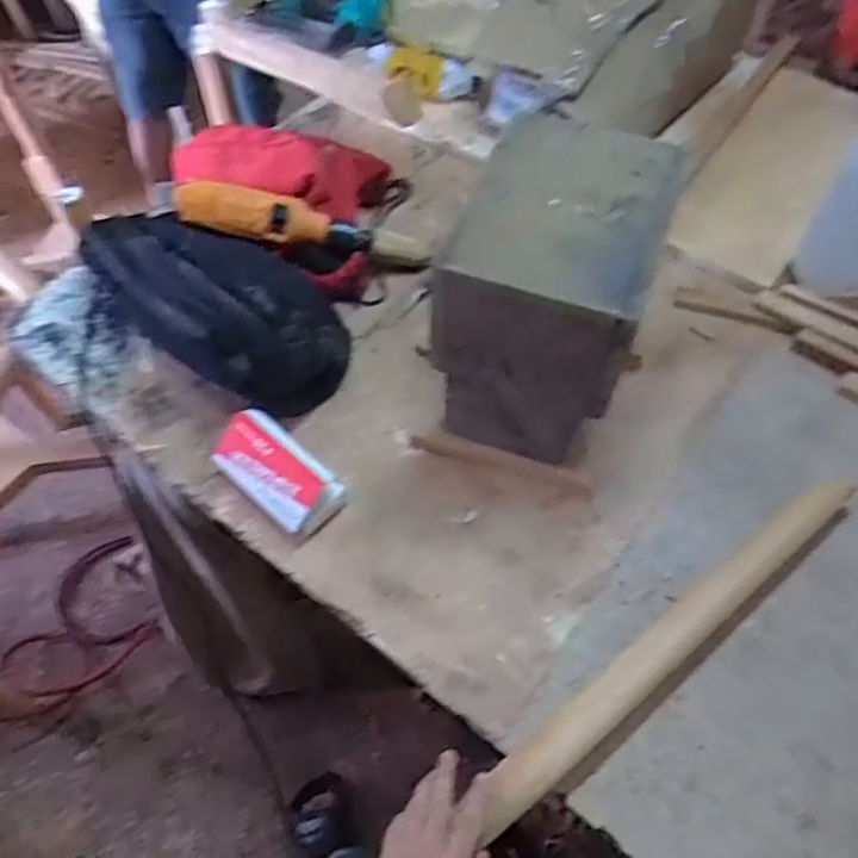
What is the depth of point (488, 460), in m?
0.76
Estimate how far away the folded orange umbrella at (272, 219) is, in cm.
87.5
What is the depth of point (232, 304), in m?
0.75
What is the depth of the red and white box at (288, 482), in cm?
74.3
